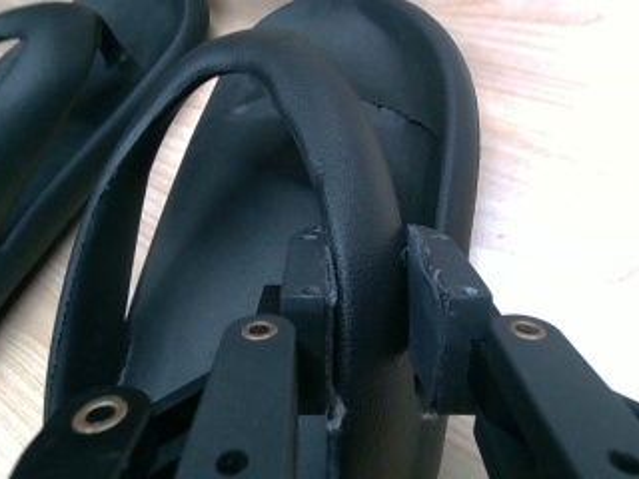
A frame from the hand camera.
If you measured from the camera, would point (598, 332) or point (108, 356) be closer? Answer: Point (598, 332).
Find the distance between point (246, 158) and the camera. (in centimeters) Answer: Roughly 16.9cm.
Can you tell how far point (164, 344) is from the camera, in centimeters? Answer: Roughly 15.5cm.
Can you tell how far point (200, 274) is from the camera, in centimeters? Answer: Roughly 15.8cm.
Say how much deeper point (216, 152) sits than point (444, 370). (in centimeters) Answer: Roughly 10.6cm.
Work out how far point (444, 370) is from point (164, 344). (in centimeters) Answer: Roughly 11.4cm.
